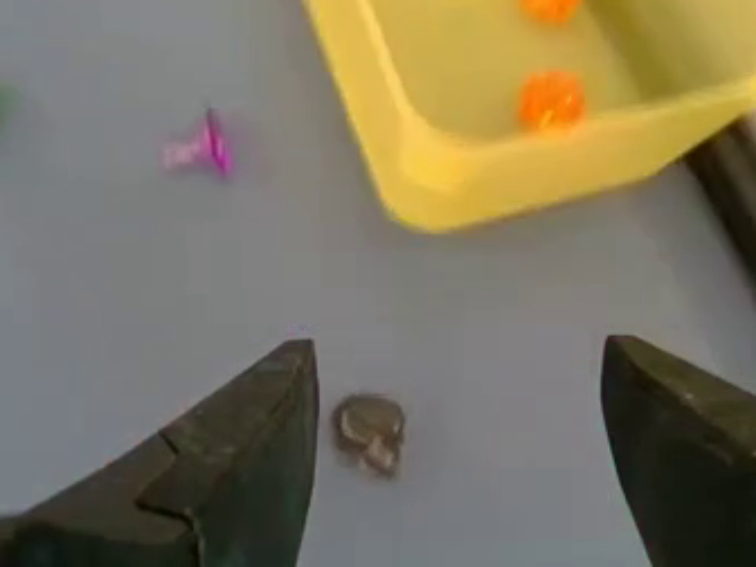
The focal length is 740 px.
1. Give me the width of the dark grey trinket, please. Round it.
0.02 m
